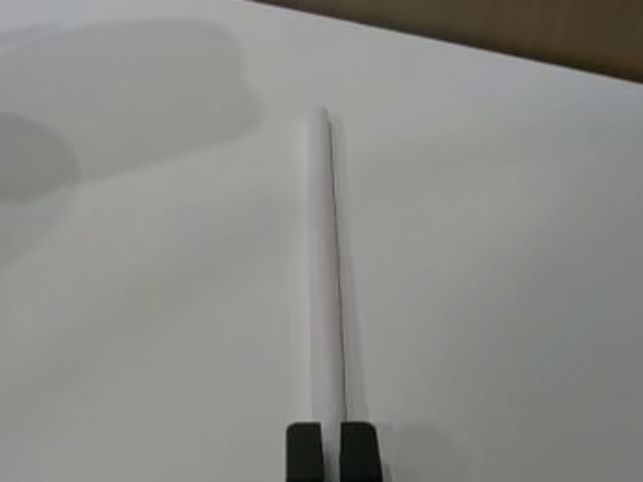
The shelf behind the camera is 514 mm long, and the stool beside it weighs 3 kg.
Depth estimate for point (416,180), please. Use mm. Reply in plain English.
That's 261 mm.

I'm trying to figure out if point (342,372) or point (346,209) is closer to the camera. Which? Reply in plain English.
Point (342,372) is in front.

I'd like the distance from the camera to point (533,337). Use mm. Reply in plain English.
About 216 mm.

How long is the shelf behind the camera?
514 mm

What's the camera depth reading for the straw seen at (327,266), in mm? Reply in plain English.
225 mm or so.

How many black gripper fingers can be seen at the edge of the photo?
There are two black gripper fingers.

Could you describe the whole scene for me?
A long, thin, whitish stick-like object lies on a plain pale surface, with the black tips of a gripper at its near end. Soft shadows fall across the surface on the left. A brown area is visible along the top right edge.

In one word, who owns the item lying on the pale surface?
Unknown

